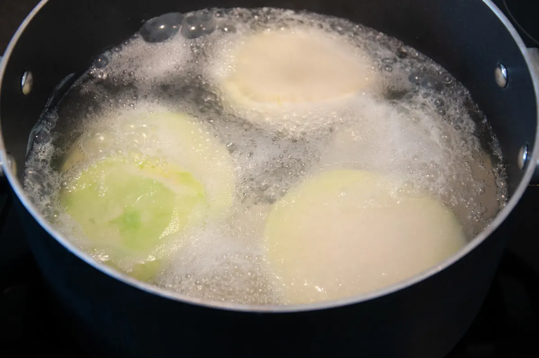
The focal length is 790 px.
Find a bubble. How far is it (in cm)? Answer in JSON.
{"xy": [161, 27], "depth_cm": 43.2}
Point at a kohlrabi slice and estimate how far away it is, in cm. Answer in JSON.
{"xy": [355, 235], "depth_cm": 33.6}
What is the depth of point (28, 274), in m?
0.353
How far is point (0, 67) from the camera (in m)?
0.325
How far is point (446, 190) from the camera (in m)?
0.368
